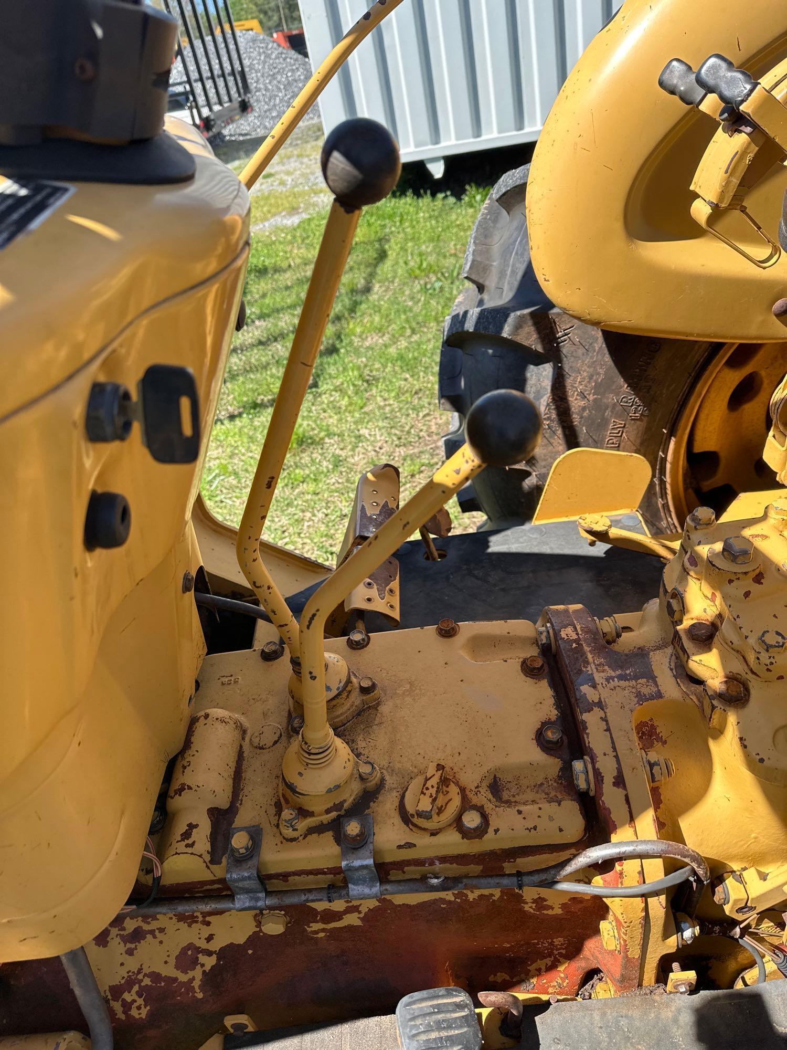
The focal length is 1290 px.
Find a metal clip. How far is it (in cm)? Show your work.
Pixel: (360, 858)
Edge pixels: (355, 817), (363, 900)
Apparent span = √((363 − 355)² + (900 − 817)²) = 83 px
True span ≈ 5.4 cm
Distance = focal length × true span ÷ apparent span = 1290 × 5.4 ÷ 83 = 83.9 cm
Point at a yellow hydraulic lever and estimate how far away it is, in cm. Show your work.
Pixel: (350, 186)
Edge pixels: (291, 656), (363, 118)
Apparent span = √((363 − 291)² + (656 − 118)²) = 543 px
True span ≈ 32.4 cm
Distance = focal length × true span ÷ apparent span = 1290 × 32.4 ÷ 543 = 77.0 cm
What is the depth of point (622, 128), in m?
0.901
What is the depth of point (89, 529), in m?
0.709
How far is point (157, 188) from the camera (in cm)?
72.7
